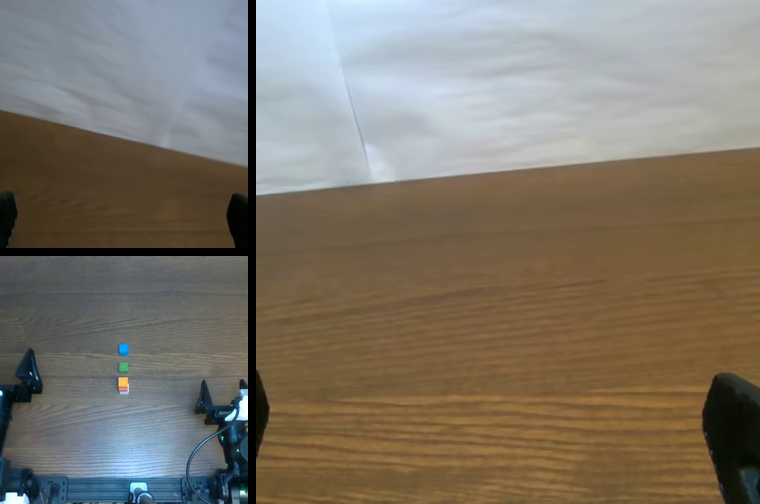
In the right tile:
> Give me the depth of the pale wall located at (598, 70).
56.2 centimeters
> Is it the case that the spot at (387, 314) lies farther from the camera than the spot at (633, 142)? Answer yes or no.
no
> Work out how far the spot at (613, 268) is from the pale wall located at (598, 70).
27.1 centimeters
> which one closer to camera, the spot at (665, 404) or the spot at (613, 268)?
the spot at (665, 404)
> what depth is the spot at (289, 23) at
53.8 centimeters
> camera to the spot at (749, 116) distance pls
59.0 centimeters
